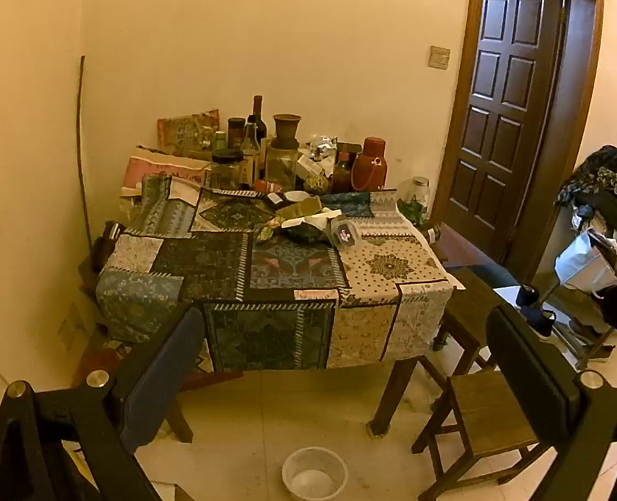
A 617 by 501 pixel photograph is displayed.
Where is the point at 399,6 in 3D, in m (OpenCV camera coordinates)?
(0.314, -0.884, 0.973)

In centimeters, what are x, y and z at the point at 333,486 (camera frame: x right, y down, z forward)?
(5.3, 73.6, 86.6)

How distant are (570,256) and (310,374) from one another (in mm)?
1337

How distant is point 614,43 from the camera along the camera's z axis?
0.99m

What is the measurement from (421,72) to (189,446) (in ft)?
5.31

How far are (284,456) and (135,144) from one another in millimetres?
1257

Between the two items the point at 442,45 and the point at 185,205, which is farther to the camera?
the point at 442,45

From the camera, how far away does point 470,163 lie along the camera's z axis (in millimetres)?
2169

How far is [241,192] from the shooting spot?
3.049 feet

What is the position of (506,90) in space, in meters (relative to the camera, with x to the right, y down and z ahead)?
(1.244, -0.997, 1.712)

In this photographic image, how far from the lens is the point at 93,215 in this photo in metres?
1.27

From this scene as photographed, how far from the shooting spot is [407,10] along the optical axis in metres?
0.98

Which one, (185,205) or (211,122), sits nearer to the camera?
(185,205)

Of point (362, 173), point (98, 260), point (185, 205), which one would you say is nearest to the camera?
point (185, 205)

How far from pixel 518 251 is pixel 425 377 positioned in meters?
1.16

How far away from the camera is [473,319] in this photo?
993 millimetres

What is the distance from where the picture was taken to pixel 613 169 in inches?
48.11

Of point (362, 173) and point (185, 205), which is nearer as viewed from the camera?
point (185, 205)

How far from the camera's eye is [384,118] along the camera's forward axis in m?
1.22

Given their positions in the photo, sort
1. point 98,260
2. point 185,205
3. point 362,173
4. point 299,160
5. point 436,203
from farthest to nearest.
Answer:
point 436,203, point 98,260, point 299,160, point 362,173, point 185,205

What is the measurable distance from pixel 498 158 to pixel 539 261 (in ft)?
2.37

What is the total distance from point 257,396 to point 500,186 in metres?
1.89

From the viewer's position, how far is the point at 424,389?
4.163 feet
